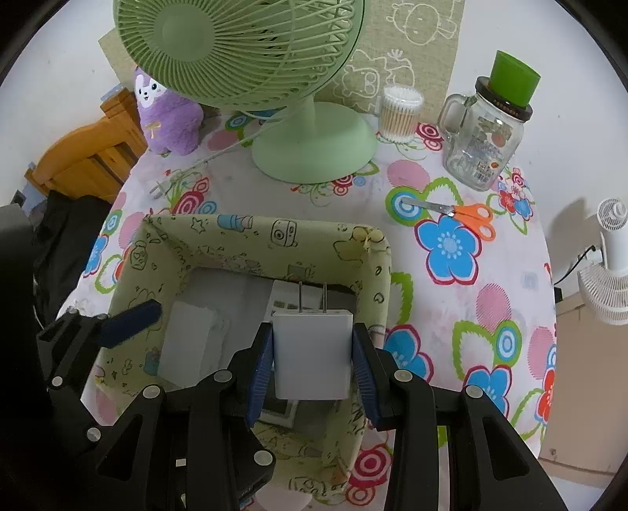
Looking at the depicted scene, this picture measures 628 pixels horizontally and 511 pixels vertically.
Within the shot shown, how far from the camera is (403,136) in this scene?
0.945ft

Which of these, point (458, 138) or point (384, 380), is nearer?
point (384, 380)

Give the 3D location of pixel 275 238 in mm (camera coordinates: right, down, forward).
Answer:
(-24, -19, 153)

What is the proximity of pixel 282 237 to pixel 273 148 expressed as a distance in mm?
198

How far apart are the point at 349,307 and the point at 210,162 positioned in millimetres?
292

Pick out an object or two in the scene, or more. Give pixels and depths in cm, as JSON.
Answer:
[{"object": "white charger plug", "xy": [312, 354], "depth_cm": 10.5}, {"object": "fabric box", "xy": [251, 242], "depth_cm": 16.4}, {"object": "green fan", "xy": [314, 146], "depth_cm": 27.8}]

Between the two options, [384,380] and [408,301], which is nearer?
[384,380]

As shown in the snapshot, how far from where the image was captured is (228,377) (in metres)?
0.076

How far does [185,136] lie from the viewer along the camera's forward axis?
0.309 metres

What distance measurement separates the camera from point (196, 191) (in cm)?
30.0

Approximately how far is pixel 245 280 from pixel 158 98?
313 millimetres

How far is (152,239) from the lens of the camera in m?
0.174

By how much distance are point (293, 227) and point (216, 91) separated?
0.430ft

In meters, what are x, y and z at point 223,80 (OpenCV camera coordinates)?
(-0.065, -0.139, 0.129)

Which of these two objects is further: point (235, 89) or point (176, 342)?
point (176, 342)

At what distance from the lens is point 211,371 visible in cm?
19.0

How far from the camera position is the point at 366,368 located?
0.087m

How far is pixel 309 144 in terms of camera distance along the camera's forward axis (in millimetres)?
279
